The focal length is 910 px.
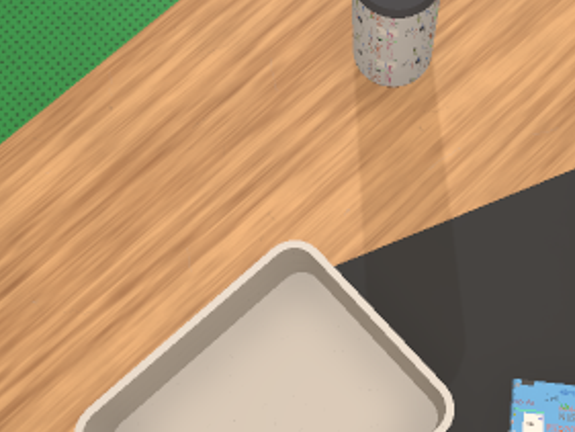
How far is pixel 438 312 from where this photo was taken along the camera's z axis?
69.3 cm

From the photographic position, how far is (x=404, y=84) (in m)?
0.748

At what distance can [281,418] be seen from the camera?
677 mm

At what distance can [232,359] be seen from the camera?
2.275 feet

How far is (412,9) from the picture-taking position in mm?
639

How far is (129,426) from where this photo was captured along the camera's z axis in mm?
685
